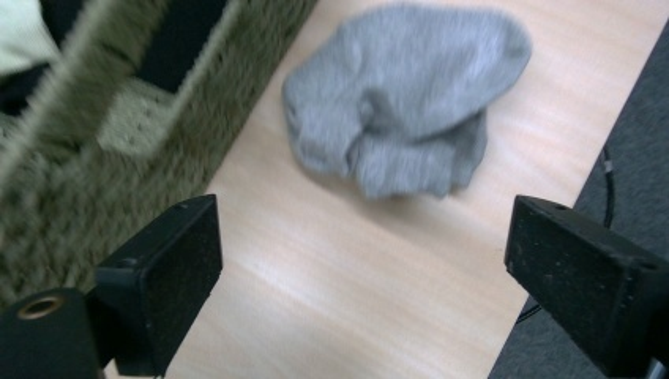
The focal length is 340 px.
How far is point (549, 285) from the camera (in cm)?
7.8
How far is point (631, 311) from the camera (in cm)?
5.9
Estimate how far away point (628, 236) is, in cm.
80.9
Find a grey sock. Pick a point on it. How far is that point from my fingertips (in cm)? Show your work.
Where the fingertips would meet: pixel (361, 209), depth ~ 11.2 cm
Grey sock: pixel (388, 95), depth ~ 17.2 cm
Forward = object depth - fingertip depth = 17.2 - 11.2 = 6.0 cm
Right of the fingertips ~ 1.9 cm
Down from the fingertips ~ -5.3 cm
Distance = sqrt(forward**2 + right**2 + down**2) = sqrt(6.0**2 + 1.9**2 + (-5.3)**2) = 8.2 cm
